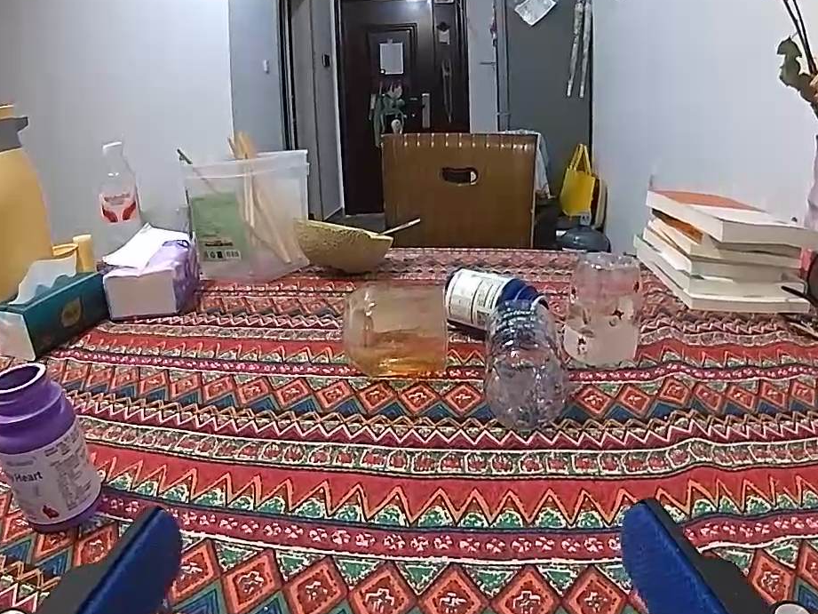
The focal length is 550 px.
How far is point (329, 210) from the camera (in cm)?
454.6
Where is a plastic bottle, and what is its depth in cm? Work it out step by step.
Location: (527, 383)
Endpoints: (485, 374), (559, 356)
Apparent size = √((559 − 485)² + (374 − 356)²) = 76 px
Actual size ≈ 5.4 cm
Distance = focal length × actual size / apparent size = 550 × 5.4 / 76 = 39.1 cm
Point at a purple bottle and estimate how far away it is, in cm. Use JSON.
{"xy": [38, 440], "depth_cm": 26.6}
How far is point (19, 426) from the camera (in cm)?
25.9
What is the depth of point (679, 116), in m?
1.545
